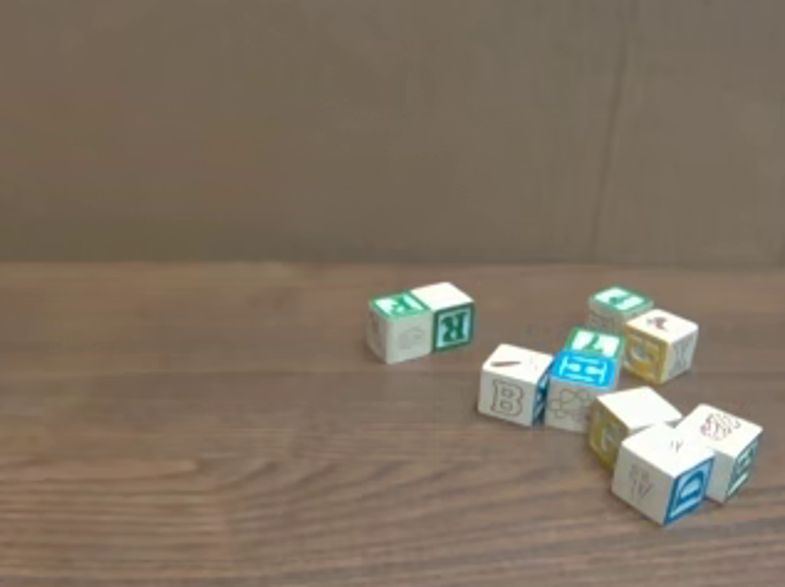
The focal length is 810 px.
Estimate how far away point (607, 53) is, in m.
0.544
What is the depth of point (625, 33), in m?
0.537
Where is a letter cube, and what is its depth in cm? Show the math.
Pixel: (667, 461)
Endpoints: (621, 453), (705, 495)
Size in pixels = √((705 - 621)² + (495 - 453)²) = 94 px
True size ≈ 4.2 cm
Distance from the camera = focal length · true size / size in pixels = 810 · 4.2 / 94 = 36.2 cm
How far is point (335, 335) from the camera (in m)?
0.512
